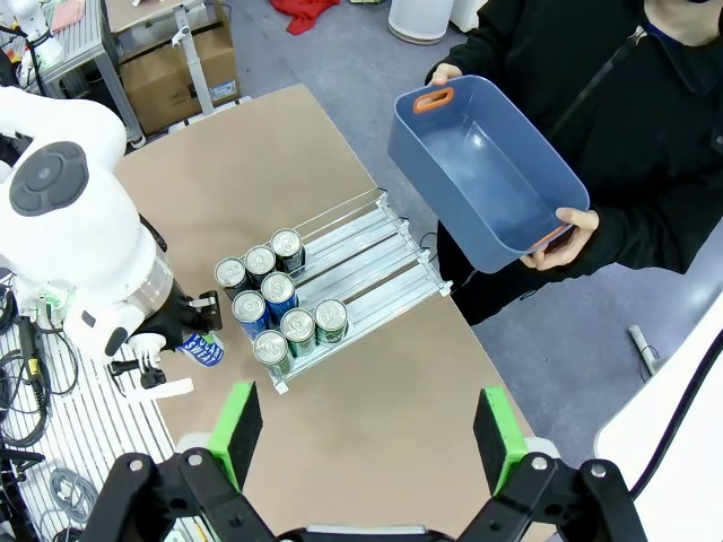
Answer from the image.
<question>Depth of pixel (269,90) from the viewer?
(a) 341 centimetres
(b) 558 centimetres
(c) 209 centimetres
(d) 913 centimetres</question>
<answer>c</answer>
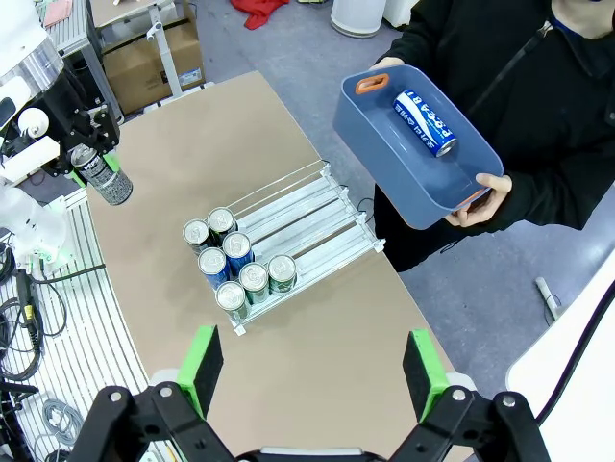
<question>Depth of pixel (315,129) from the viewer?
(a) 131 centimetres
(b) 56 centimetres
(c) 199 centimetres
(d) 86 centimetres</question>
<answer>c</answer>
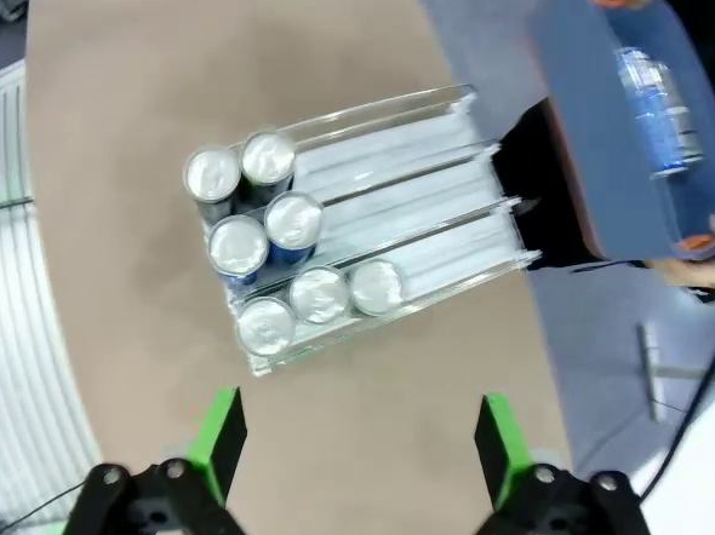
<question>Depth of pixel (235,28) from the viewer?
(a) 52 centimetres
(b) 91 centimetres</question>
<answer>a</answer>
